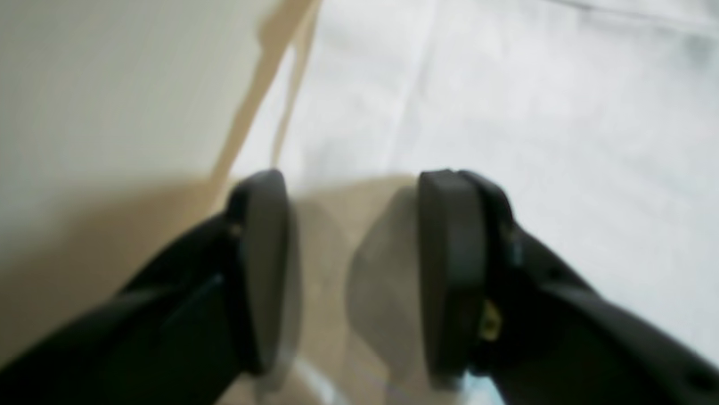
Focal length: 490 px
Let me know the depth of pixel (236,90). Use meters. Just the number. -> 0.147
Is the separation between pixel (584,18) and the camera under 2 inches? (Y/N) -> N
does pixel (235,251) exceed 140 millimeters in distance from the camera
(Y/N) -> N
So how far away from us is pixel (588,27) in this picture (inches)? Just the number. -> 5.8
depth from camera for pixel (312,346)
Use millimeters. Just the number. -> 127
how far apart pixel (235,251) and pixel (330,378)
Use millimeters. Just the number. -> 54
